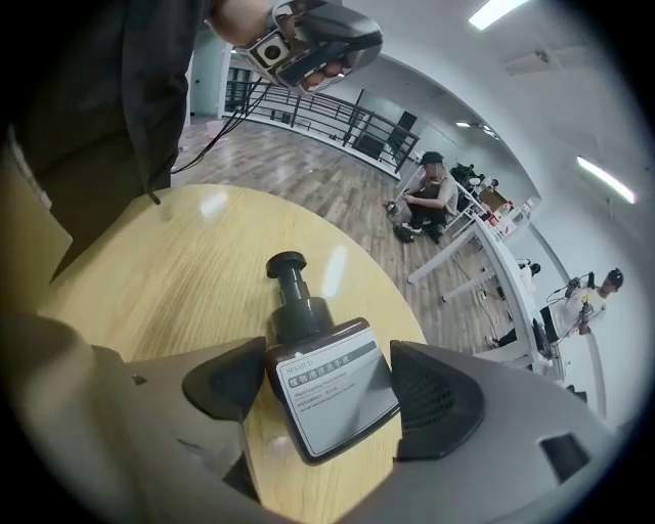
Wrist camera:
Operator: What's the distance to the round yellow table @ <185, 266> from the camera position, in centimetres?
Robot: 16.1 centimetres
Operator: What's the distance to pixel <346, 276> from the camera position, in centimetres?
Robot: 23.6 centimetres
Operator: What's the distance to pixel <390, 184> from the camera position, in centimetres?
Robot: 304.3 centimetres
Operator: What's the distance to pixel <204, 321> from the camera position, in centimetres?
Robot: 13.9 centimetres
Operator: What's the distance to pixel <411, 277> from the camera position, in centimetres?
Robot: 144.1 centimetres
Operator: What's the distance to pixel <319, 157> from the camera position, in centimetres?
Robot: 265.8 centimetres
